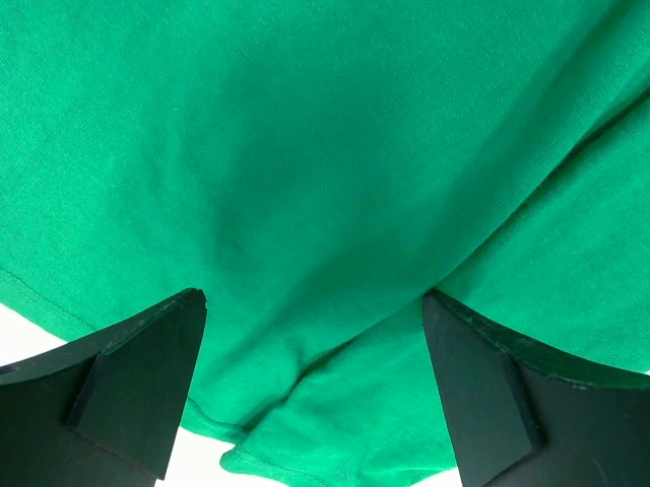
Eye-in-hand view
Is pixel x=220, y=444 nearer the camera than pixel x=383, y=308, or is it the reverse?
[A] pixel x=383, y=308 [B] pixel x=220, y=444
A
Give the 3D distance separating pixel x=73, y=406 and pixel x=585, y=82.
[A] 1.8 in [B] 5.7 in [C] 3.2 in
B
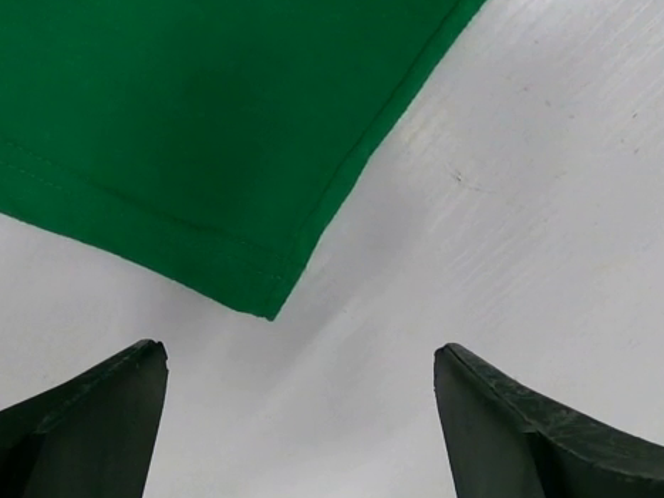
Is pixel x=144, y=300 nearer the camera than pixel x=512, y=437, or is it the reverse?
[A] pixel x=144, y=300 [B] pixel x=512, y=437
B
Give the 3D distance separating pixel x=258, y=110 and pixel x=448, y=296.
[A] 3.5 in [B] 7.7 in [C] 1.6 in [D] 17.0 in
A
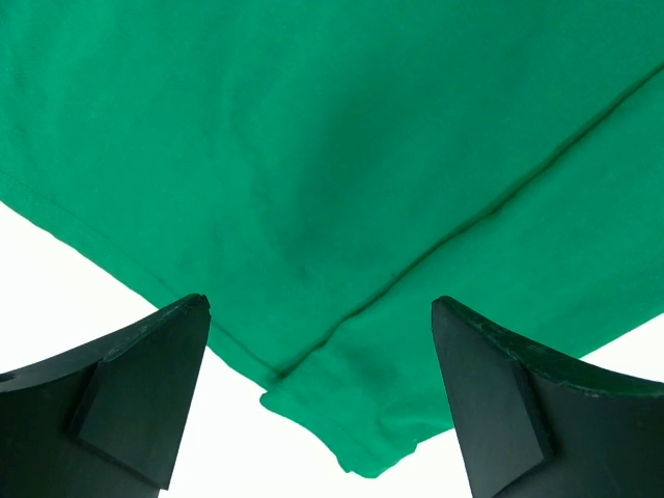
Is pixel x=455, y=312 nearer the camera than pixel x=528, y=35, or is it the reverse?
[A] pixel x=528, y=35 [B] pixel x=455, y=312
B
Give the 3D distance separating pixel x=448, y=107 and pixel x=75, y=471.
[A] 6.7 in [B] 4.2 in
A
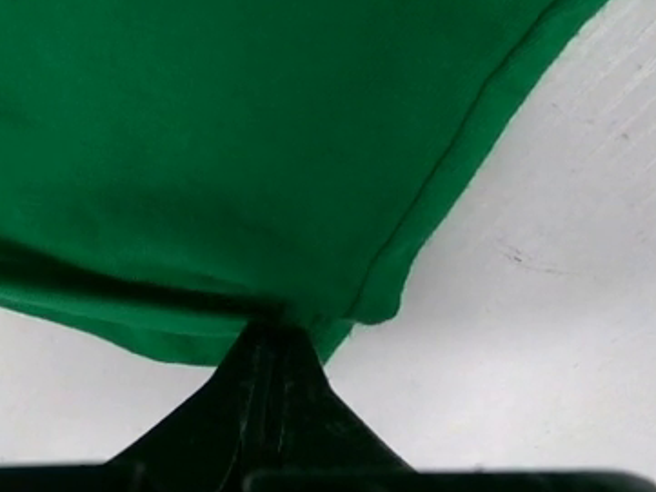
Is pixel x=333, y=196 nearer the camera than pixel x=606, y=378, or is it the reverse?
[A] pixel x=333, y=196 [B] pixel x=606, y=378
A
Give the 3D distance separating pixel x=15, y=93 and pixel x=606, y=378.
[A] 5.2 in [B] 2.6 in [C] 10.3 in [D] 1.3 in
A
